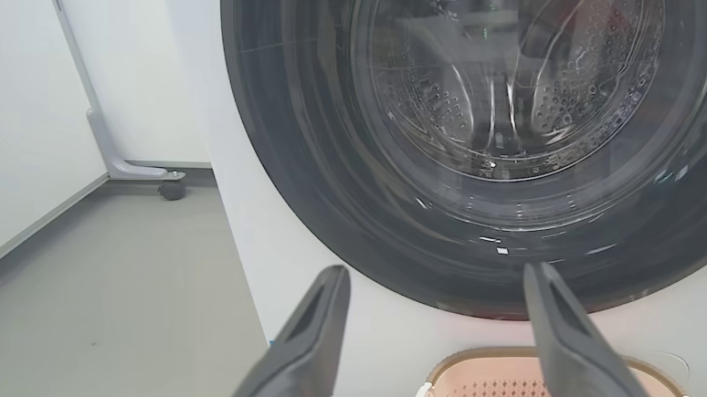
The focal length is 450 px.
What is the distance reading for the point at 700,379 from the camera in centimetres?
45.7

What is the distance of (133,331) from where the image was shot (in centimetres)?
77.3

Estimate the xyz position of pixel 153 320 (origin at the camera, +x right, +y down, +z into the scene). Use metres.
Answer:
(-0.323, 0.202, 0.791)

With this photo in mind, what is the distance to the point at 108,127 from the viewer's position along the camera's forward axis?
1.225 m

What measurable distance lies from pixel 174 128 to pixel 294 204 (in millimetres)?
857

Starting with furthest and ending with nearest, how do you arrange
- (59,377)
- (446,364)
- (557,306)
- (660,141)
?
(59,377)
(446,364)
(660,141)
(557,306)

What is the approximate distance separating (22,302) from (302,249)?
2.226ft

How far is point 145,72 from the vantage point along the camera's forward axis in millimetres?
1117

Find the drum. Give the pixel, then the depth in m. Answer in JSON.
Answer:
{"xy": [565, 88], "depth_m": 0.372}

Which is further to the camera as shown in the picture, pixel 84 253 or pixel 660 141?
pixel 84 253

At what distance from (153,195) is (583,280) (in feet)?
3.550

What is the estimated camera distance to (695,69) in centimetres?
31.2

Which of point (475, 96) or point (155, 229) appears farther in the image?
point (155, 229)

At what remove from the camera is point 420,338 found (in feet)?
1.645

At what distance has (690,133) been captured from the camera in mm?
319

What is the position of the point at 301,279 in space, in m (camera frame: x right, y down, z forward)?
(-0.052, 0.087, 0.488)

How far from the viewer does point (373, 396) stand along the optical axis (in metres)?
0.568

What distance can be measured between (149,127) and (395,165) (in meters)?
0.960
